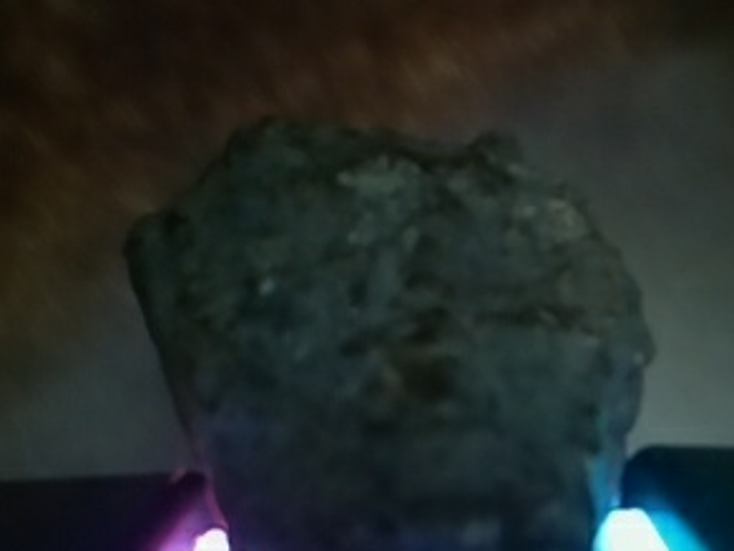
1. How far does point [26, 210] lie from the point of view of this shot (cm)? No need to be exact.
9 cm
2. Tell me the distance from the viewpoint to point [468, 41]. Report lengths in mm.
98 mm
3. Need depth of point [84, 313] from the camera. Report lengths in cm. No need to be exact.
10 cm
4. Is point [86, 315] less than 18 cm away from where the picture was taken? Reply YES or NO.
YES
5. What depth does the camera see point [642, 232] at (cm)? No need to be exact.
10 cm
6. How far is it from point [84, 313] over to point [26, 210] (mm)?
15 mm
